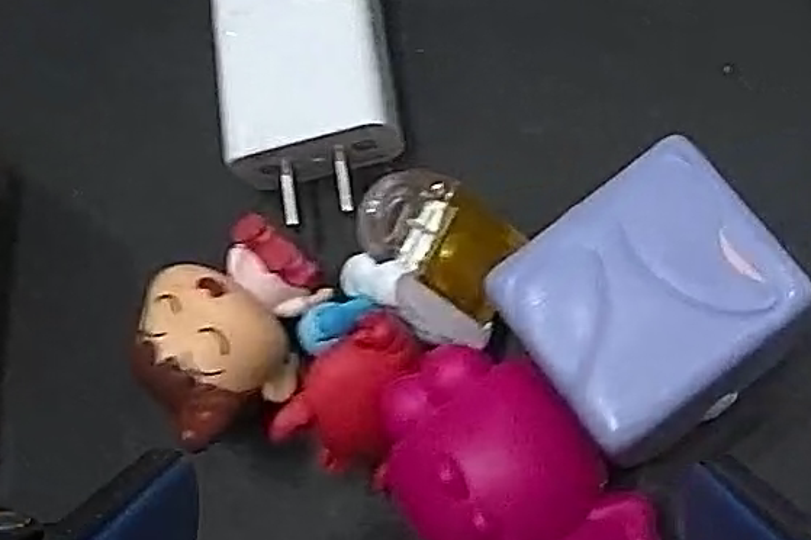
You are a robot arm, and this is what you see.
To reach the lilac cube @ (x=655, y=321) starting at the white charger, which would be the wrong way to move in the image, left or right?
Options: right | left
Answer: left
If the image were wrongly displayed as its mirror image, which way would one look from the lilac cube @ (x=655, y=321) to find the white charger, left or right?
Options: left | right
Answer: right
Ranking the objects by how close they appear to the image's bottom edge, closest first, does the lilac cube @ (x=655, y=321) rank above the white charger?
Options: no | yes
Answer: yes
